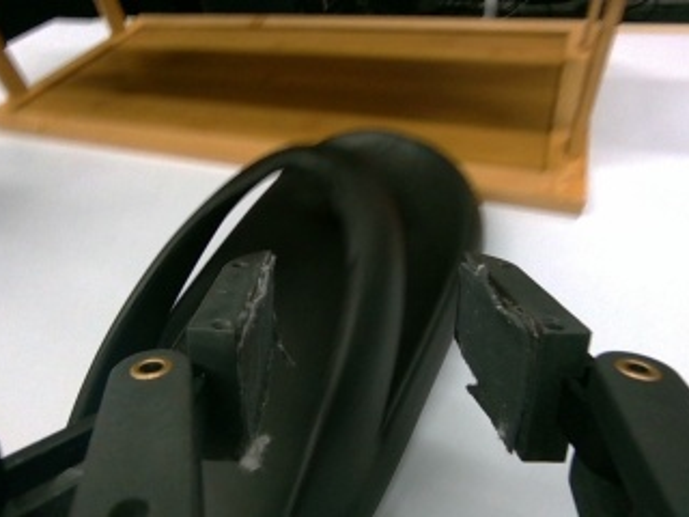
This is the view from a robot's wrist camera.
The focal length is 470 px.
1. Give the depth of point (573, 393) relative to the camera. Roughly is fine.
Roughly 7 cm from the viewpoint.
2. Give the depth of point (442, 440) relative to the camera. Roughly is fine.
Roughly 17 cm from the viewpoint.
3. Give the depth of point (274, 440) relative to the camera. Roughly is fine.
Roughly 15 cm from the viewpoint.
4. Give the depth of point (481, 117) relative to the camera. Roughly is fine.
Roughly 30 cm from the viewpoint.
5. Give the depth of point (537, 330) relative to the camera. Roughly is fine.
Roughly 7 cm from the viewpoint.
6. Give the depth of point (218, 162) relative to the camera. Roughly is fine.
Roughly 31 cm from the viewpoint.
